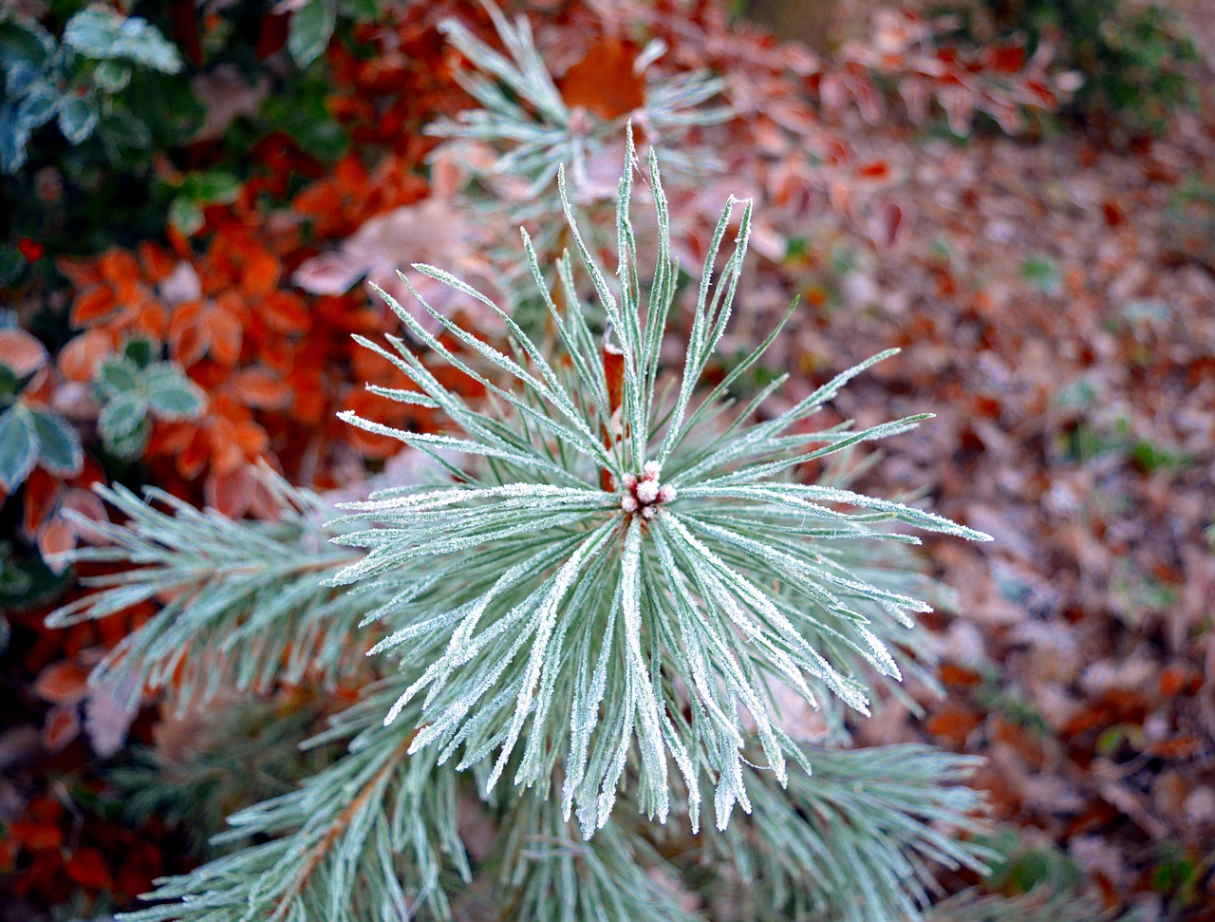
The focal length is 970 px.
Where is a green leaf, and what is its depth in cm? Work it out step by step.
Location: (121, 40)
Endpoints: (67, 25), (180, 57)
Apparent size = sqrt((180 - 67)^2 + (57 - 25)^2) = 117 px
Real size: about 3.5 cm
Distance = focal length * real size / apparent size = 970 * 3.5 / 117 = 29.0 cm
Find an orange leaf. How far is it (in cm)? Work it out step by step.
Location: (606, 81)
Endpoints: (568, 104), (636, 59)
Apparent size = sqrt((636 - 568)^2 + (104 - 59)^2) = 82 px
Real size: about 2.4 cm
Distance = focal length * real size / apparent size = 970 * 2.4 / 82 = 28.4 cm
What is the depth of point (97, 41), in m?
0.287
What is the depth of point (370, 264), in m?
0.334
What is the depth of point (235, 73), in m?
0.373
